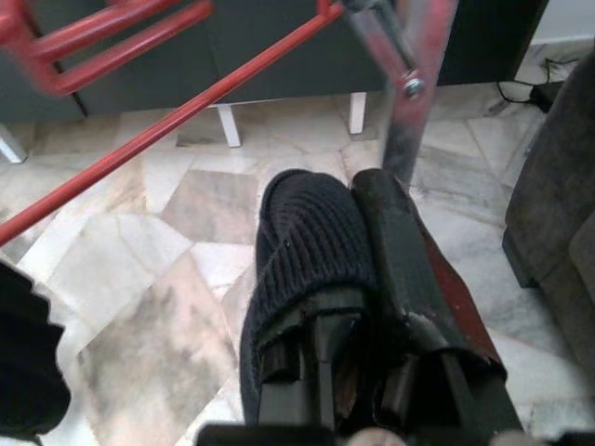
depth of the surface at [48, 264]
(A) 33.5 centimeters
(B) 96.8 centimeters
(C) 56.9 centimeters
B
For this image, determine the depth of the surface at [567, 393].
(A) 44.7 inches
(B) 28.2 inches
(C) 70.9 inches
B
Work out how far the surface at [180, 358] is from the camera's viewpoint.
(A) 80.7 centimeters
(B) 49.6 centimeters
A
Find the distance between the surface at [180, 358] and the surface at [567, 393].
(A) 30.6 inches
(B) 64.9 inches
A
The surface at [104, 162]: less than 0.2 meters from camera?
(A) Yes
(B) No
B
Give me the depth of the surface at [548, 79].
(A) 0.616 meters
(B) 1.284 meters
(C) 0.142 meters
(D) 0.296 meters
B
